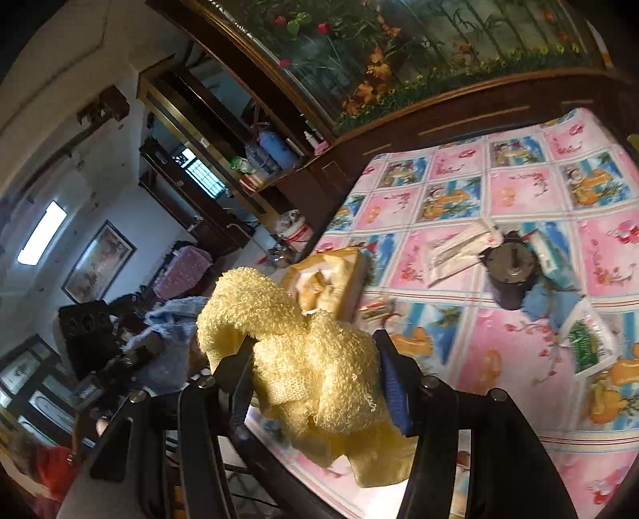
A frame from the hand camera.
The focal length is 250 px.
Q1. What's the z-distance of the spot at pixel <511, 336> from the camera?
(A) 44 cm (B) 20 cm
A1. B

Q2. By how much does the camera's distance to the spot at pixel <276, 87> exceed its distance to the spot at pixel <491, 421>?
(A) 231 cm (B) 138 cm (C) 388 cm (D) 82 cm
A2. B

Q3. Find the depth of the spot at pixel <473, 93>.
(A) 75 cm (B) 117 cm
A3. A

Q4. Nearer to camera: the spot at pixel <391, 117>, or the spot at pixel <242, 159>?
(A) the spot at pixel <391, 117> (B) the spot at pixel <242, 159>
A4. A

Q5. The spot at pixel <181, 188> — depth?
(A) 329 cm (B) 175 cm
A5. A

